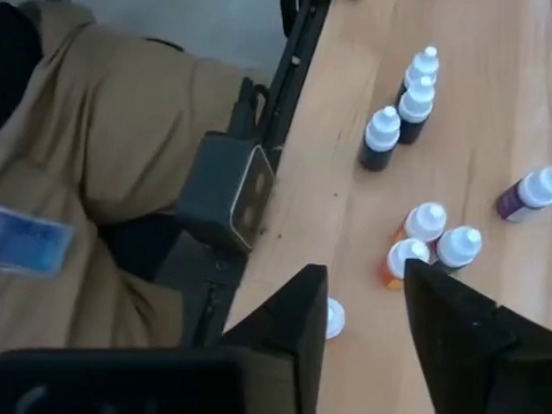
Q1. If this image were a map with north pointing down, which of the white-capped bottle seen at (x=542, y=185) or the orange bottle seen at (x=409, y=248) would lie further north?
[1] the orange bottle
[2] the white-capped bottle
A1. [1] the orange bottle

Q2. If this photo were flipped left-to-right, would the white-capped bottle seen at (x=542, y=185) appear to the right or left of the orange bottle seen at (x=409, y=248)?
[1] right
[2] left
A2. [2] left

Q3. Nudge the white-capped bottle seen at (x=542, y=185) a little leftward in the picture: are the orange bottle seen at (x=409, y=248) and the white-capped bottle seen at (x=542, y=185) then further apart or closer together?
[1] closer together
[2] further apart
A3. [1] closer together

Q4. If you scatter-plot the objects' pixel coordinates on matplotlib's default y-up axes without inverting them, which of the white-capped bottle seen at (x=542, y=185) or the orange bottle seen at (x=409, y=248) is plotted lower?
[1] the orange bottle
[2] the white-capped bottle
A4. [2] the white-capped bottle

